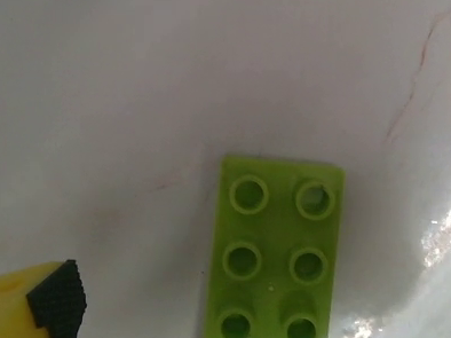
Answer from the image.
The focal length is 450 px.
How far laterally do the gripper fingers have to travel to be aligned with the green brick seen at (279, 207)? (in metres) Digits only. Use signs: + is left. -0.002
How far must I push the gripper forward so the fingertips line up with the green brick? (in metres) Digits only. 0.021
